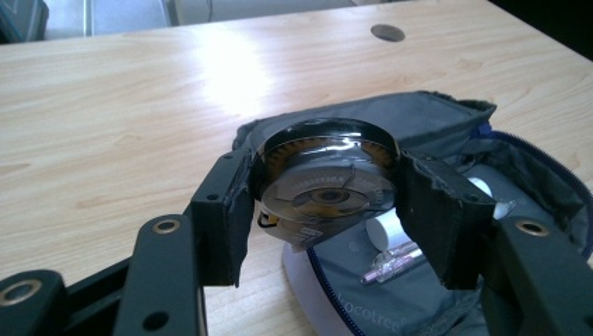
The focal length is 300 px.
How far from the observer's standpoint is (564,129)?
12.86 inches

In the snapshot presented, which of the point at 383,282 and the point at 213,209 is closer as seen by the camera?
the point at 213,209

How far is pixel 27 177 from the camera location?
232 millimetres

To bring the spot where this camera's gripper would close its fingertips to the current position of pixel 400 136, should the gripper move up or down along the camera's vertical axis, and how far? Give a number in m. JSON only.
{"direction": "up", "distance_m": 0.025}

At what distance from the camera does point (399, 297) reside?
0.611ft

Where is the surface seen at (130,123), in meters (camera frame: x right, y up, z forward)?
(-0.151, 0.040, 0.275)

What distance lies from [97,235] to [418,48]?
42.0cm

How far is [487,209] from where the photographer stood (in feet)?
0.221

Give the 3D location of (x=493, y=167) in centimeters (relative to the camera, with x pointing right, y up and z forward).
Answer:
(17.5, 0.1, 26.9)

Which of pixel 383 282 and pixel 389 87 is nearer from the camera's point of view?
pixel 383 282

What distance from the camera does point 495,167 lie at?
0.879 ft

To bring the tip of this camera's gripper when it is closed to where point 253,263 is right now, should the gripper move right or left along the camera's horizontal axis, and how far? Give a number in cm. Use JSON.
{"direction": "left", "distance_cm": 3.9}

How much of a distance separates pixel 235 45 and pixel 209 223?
0.347 meters

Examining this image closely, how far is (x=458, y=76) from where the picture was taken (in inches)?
14.71

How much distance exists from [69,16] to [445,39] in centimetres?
187.9

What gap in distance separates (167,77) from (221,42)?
0.297 ft

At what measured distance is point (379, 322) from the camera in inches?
6.78

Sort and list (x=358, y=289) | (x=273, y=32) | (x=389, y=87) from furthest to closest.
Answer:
1. (x=273, y=32)
2. (x=389, y=87)
3. (x=358, y=289)

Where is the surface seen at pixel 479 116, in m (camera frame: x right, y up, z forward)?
(0.144, 0.041, 0.239)

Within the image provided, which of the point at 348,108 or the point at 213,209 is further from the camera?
the point at 348,108

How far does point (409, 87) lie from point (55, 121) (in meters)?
0.359

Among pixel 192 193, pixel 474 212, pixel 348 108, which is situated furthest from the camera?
pixel 348 108

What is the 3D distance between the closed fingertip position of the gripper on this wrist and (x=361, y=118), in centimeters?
16.4

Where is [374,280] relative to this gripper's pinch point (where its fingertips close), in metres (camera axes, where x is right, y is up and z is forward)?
(0.040, -0.070, 0.082)

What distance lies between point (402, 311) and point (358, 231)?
5.8 cm

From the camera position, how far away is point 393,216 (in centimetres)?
20.1

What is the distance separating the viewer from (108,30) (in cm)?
151.2
